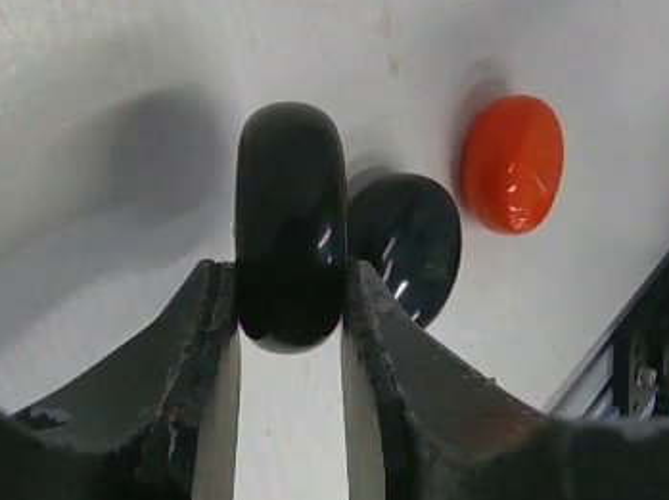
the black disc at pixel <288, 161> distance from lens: 13.2 centimeters
